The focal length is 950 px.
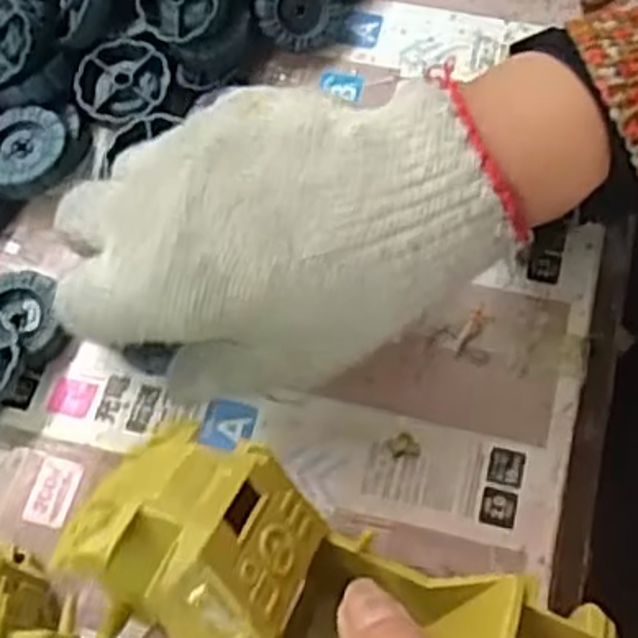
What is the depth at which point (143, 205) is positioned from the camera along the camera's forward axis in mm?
323

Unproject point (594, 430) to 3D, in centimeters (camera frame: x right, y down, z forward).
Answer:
(10.9, 4.3, 37.8)

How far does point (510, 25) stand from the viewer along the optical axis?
16.75 inches

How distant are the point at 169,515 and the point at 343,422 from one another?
111mm

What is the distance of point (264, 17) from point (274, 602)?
24.7 cm

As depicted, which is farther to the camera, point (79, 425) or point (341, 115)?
point (79, 425)

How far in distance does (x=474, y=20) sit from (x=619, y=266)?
5.33 inches

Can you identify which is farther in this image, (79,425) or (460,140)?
(79,425)

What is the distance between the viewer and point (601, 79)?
0.291m

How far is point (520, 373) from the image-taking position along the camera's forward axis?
375 mm

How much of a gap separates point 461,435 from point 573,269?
0.081 metres

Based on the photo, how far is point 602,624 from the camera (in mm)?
287

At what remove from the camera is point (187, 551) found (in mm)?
270

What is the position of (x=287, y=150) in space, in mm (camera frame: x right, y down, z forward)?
(-10, -56, 312)

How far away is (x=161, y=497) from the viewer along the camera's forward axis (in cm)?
28.0

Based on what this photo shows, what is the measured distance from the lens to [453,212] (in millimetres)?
291

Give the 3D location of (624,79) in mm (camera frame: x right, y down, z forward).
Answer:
(98, -76, 291)

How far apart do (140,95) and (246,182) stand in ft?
0.430

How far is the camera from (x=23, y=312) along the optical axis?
398 mm
